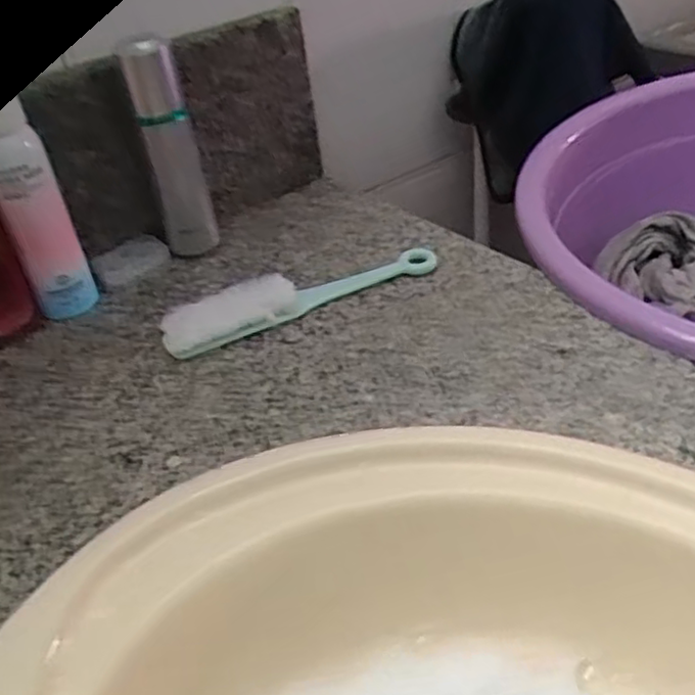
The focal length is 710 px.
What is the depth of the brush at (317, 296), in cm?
50.9
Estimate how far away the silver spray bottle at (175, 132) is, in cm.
54.4
